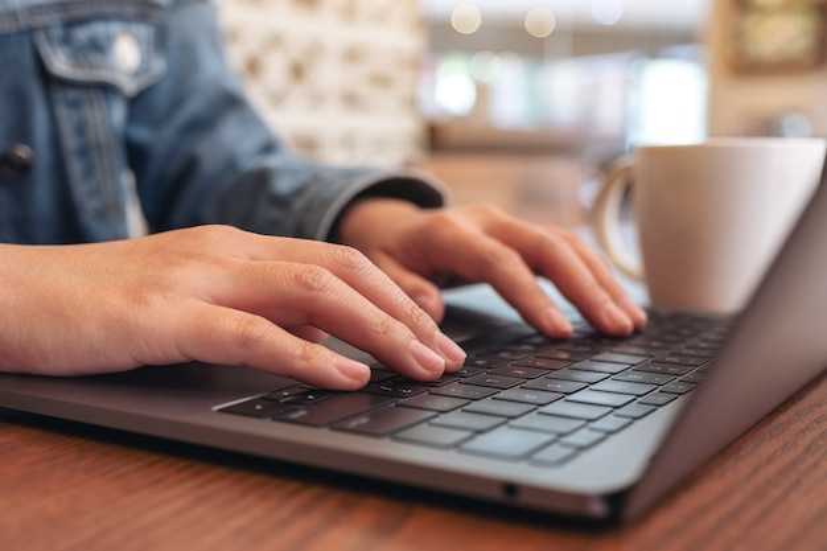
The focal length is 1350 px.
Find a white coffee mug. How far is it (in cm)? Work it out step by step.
Pixel: (706, 214)
Edges: (608, 257), (822, 164)
Apparent size = √((822 - 608)² + (257 - 164)²) = 233 px
Physical size ≈ 11.6 cm
Depth = focal length · physical size / apparent size = 1350 · 11.6 / 233 = 67.2 cm
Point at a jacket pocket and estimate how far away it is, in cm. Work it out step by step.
Pixel: (103, 53)
Edges: (37, 46), (163, 60)
Apparent size = √((163 - 37)² + (60 - 46)²) = 127 px
Physical size ≈ 7.7 cm
Depth = focal length · physical size / apparent size = 1350 · 7.7 / 127 = 81.9 cm
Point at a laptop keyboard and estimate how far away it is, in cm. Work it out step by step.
Pixel: (518, 391)
Edges: (221, 411), (708, 364)
Apparent size = √((708 - 221)² + (411 - 364)²) = 489 px
Physical size ≈ 15.9 cm
Depth = focal length · physical size / apparent size = 1350 · 15.9 / 489 = 43.9 cm
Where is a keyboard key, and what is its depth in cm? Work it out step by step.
Pixel: (334, 408)
Edges: (275, 419), (391, 397)
Apparent size = √((391 - 275)² + (419 - 397)²) = 118 px
Physical size ≈ 3.7 cm
Depth = focal length · physical size / apparent size = 1350 · 3.7 / 118 = 42.3 cm
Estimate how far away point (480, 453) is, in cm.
38.3
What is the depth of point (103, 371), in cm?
46.6
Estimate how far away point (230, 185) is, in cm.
79.5
